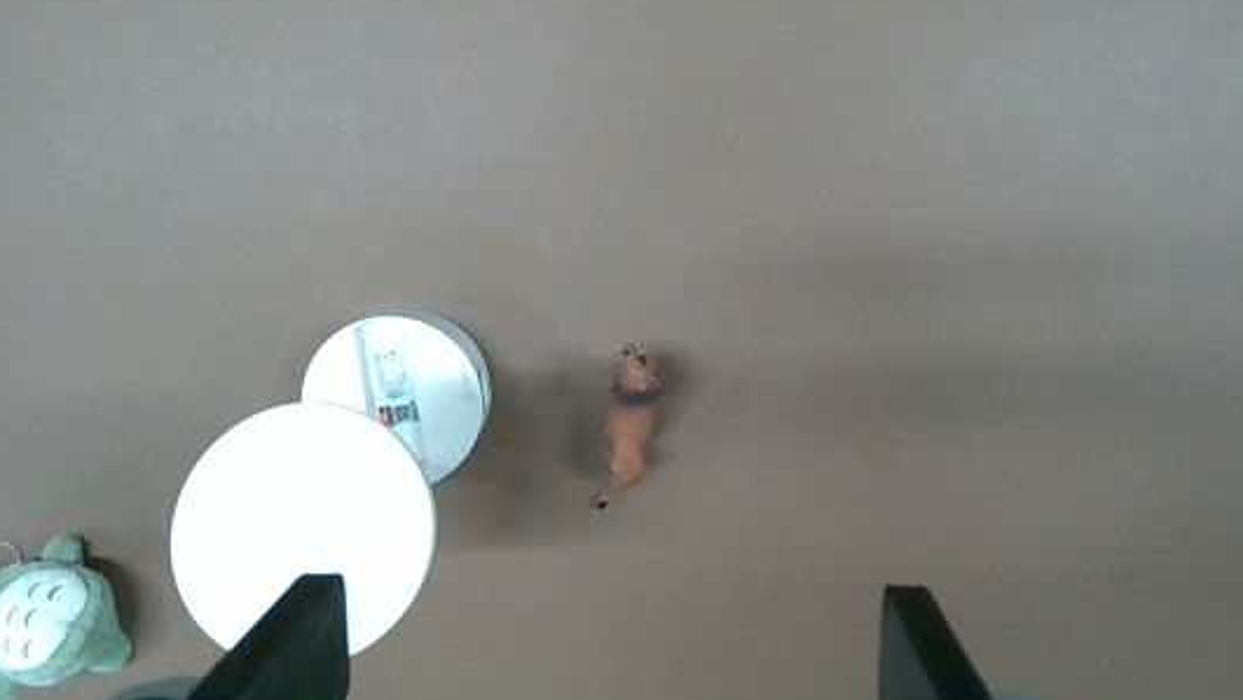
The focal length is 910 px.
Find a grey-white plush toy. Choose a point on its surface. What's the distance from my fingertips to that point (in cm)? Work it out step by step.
Where the fingertips would meet: pixel (615, 636), depth ≈ 16.4 cm
Grey-white plush toy: pixel (33, 619), depth ≈ 57.4 cm
Ahead = object depth - fingertip depth = 57.4 - 16.4 = 41.0 cm
Right of the fingertips ≈ -39.7 cm
Down from the fingertips ≈ 14.6 cm
Distance = √(ahead² + right² + down²) = √(41.0² + (-39.7)² + 14.6²) = 58.9 cm
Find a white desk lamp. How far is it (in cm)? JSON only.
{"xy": [300, 516], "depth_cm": 40.8}
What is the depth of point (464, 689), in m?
0.66
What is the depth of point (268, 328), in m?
0.61
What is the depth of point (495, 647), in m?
0.65
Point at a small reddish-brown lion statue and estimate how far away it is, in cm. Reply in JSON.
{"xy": [626, 417], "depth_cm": 56.9}
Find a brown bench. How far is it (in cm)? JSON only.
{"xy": [900, 76], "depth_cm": 61.3}
